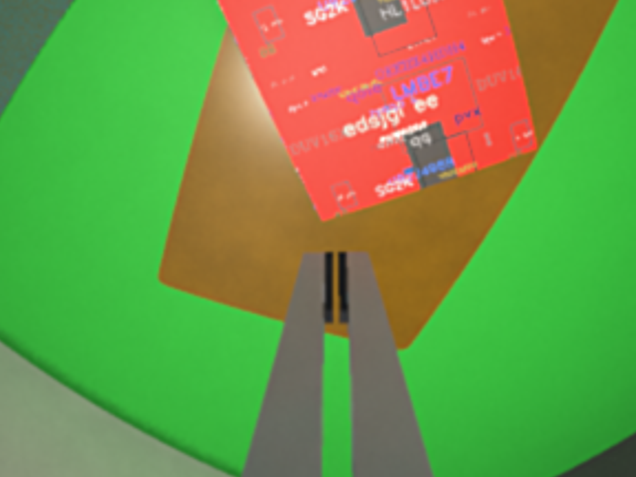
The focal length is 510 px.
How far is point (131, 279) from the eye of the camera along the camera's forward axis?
0.45m

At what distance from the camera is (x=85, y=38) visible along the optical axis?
31.2 cm

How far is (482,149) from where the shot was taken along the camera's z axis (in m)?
0.34

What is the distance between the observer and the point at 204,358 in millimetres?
508

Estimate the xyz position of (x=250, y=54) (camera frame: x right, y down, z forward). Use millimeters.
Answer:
(-43, -114, 305)

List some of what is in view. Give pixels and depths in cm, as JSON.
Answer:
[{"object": "book", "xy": [365, 7], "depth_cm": 28.5}]

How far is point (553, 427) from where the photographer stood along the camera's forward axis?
1.966 ft

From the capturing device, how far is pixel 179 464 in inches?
24.57

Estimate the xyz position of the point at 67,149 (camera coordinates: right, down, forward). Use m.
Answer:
(-0.196, -0.063, 0.366)

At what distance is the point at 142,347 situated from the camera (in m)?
0.50

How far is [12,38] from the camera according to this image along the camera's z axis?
3.634 ft
